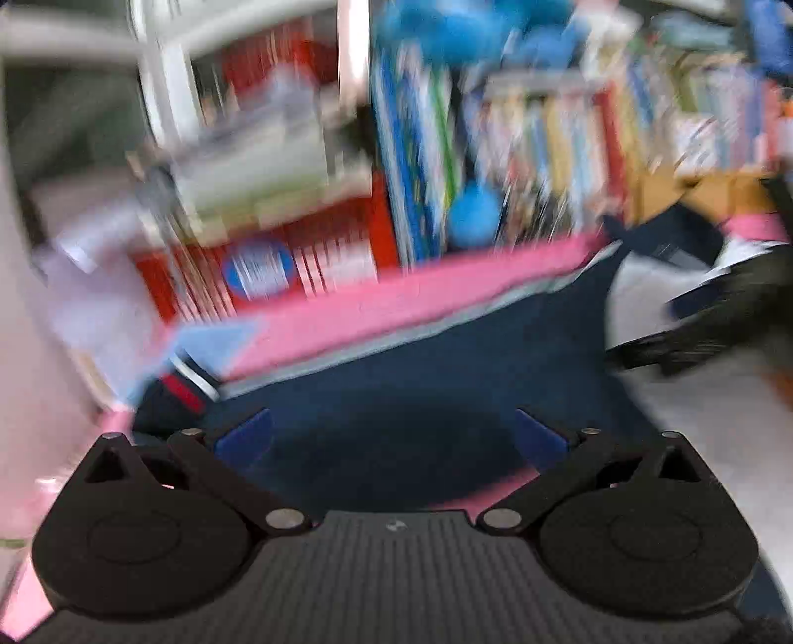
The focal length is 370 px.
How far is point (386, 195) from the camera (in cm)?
41.0
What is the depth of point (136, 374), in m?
0.346
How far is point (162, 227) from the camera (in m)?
0.372
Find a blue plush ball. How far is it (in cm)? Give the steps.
Pixel: (475, 213)
Opposite edges: (448, 212), (498, 224)
Apparent size = √((498 - 448)² + (224 - 212)²) = 51 px
Real size ≈ 5.9 cm
Depth = focal length × real size / apparent size = 370 × 5.9 / 51 = 42.8 cm
